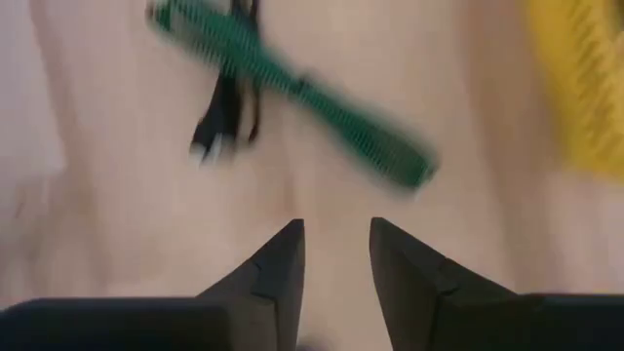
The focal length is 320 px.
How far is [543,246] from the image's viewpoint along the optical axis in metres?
0.177

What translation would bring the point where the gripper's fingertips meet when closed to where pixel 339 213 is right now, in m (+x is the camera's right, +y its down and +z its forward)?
(0.007, 0.002, 0.078)

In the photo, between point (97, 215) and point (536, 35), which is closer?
point (536, 35)

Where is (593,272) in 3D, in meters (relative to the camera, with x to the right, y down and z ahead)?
(0.158, 0.053, 0.175)

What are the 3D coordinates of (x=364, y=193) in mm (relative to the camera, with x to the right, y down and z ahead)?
(32, 9, 185)

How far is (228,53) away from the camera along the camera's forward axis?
0.559ft

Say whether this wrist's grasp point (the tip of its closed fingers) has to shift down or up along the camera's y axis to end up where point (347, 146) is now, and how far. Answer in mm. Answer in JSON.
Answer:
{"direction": "up", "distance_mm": 36}

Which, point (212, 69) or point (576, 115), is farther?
point (212, 69)

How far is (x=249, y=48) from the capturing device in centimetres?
17.1

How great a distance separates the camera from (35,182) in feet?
0.673

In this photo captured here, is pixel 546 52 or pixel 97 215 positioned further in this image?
pixel 97 215

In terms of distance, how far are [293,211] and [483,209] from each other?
109mm

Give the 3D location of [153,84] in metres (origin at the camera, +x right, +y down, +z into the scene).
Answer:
(-0.096, -0.058, 0.195)

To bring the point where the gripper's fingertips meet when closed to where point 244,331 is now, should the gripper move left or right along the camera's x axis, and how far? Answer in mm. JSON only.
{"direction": "left", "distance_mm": 18}

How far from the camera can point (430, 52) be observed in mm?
178

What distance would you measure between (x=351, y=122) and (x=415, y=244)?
102 millimetres

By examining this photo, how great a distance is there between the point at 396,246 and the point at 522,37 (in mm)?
162

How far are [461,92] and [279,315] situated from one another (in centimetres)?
16.7

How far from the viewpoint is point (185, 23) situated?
6.59 inches

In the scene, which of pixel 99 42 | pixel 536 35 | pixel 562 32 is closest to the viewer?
pixel 562 32

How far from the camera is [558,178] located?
0.174 metres

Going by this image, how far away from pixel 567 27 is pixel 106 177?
263mm

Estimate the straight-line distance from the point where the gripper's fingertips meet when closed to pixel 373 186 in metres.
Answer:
0.081

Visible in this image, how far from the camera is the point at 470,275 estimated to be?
0.223ft

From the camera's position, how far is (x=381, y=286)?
9.2 centimetres

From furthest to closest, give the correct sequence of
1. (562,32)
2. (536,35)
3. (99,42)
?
(99,42), (536,35), (562,32)
